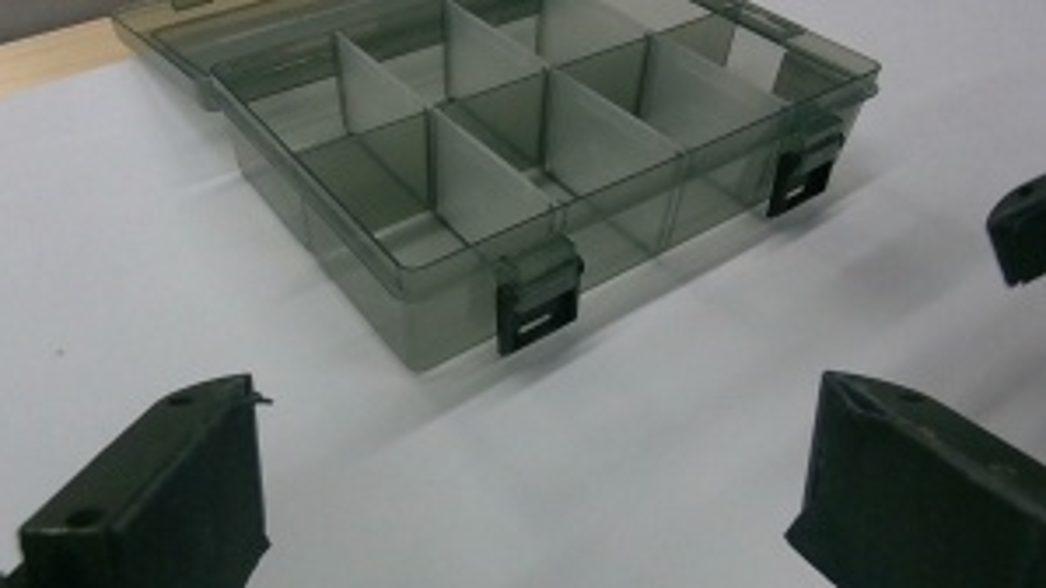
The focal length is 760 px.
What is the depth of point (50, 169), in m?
0.286
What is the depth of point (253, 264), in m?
0.254
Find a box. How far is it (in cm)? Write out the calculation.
Location: (519, 110)
Opposite edges: (262, 193), (854, 52)
Size in the image = √((854 − 262)² + (193 − 52)²) = 609 px
Physical size ≈ 21.7 cm
Depth = focal length × physical size ÷ size in the image = 760 × 21.7 ÷ 609 = 27.1 cm
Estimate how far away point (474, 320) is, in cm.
21.5
